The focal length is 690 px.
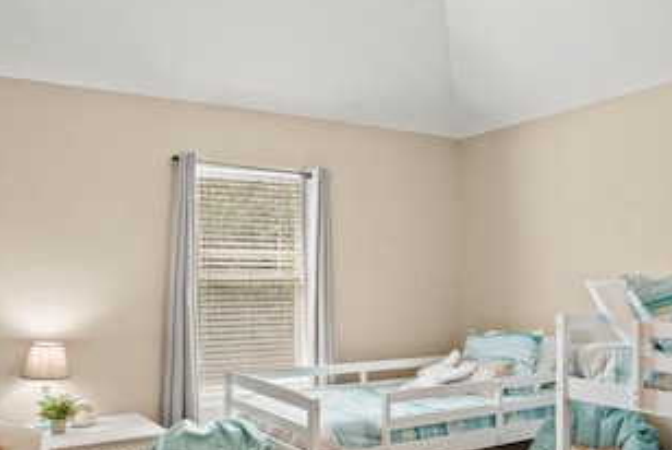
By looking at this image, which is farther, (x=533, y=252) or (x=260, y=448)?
(x=533, y=252)

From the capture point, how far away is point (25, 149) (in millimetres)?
3866

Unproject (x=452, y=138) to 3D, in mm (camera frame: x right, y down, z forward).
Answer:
(902, -644, 5403)

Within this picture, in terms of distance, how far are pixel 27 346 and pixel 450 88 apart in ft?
10.6

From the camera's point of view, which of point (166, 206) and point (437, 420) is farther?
point (166, 206)

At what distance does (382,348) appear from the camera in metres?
4.93

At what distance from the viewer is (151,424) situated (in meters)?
3.69

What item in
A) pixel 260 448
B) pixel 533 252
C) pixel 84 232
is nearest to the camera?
pixel 260 448

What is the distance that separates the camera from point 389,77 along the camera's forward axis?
4.75 metres

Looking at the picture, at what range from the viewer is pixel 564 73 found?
429cm

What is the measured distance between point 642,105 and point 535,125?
80 cm

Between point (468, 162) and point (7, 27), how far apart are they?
3.19 m

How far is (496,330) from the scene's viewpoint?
4848 millimetres

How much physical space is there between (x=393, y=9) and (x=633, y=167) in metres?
1.72

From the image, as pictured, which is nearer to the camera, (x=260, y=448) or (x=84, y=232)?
(x=260, y=448)

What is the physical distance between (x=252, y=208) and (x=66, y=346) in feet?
4.76

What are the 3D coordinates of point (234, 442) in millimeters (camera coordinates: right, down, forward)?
(-516, 1110, 3412)

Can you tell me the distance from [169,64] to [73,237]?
1134 mm

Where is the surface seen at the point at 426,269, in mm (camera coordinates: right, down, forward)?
(686, 352, 5192)

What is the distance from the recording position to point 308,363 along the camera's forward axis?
14.9ft

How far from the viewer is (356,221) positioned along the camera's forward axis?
16.2 feet

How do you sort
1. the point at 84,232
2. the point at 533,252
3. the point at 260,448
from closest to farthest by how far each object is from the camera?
the point at 260,448 < the point at 84,232 < the point at 533,252

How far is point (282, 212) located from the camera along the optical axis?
471 cm
